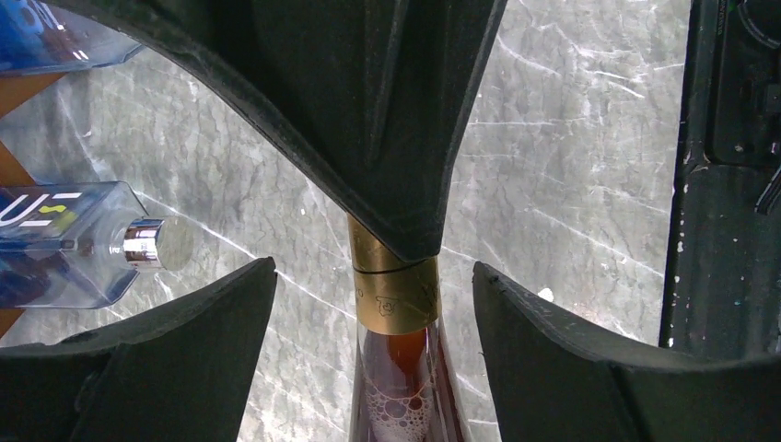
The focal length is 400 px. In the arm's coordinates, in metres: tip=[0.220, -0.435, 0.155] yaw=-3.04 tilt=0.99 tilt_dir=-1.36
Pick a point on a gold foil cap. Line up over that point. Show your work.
Gold foil cap: pixel (397, 284)
Where the gripper would land: (373, 270)
Offset right in the picture ≈ 0.013 m
Offset up in the picture ≈ -0.003 m
Picture right, in the arm's axes = (cos(yaw), sin(yaw)) = (cos(-3.04), sin(-3.04)) = (-0.995, -0.101)
Picture up, in the arm's axes = (-sin(yaw), cos(yaw)) = (0.101, -0.995)
Move = offset right * picture right + offset up * picture up = 0.013 * (-0.995, -0.101) + (-0.003) * (0.101, -0.995) = (-0.013, 0.002) m
Target = tip + move = (0.220, -0.435) + (-0.013, 0.002) = (0.207, -0.433) m
Distance to move = sqrt((-0.013)^2 + 0.002^2) = 0.013 m
Lined up already (within 0.02 m)? 0.013 < 0.02, so yes
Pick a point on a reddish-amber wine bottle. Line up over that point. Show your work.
Reddish-amber wine bottle: pixel (405, 398)
Where the gripper would land: (373, 270)
Offset right in the picture ≈ 0.014 m
Offset up in the picture ≈ -0.043 m
Picture right, in the arm's axes = (cos(yaw), sin(yaw)) = (cos(-3.04), sin(-3.04)) = (-0.995, -0.101)
Picture up, in the arm's axes = (-sin(yaw), cos(yaw)) = (0.101, -0.995)
Move = offset right * picture right + offset up * picture up = 0.014 * (-0.995, -0.101) + (-0.043) * (0.101, -0.995) = (-0.018, 0.041) m
Target = tip + move = (0.220, -0.435) + (-0.018, 0.041) = (0.202, -0.394) m
Distance to move = sqrt((-0.018)^2 + 0.041^2) = 0.045 m
Lined up already (within 0.02 m)? 0.045 >= 0.02, so no
